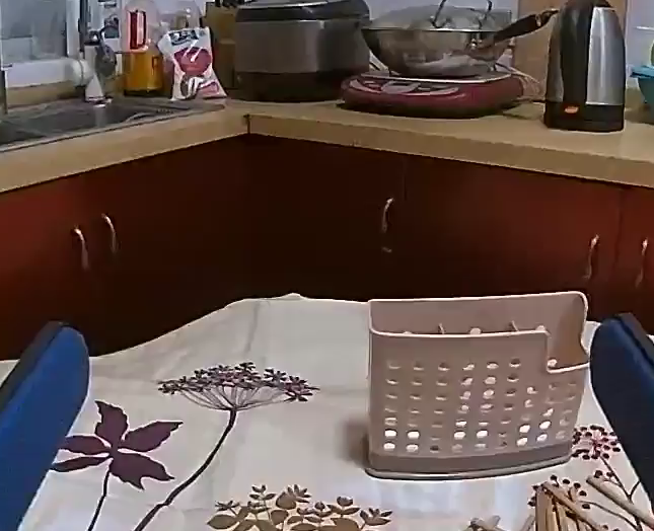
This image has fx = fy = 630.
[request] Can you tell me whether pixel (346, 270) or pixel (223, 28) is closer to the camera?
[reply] pixel (346, 270)
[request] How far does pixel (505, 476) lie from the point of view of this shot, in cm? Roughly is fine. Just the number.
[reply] 51
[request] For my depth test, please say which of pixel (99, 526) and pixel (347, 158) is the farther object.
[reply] pixel (347, 158)
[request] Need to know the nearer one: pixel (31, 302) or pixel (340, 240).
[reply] pixel (31, 302)
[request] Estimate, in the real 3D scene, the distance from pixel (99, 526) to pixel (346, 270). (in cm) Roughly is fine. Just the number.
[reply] 79
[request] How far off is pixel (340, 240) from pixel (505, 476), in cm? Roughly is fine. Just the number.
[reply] 70
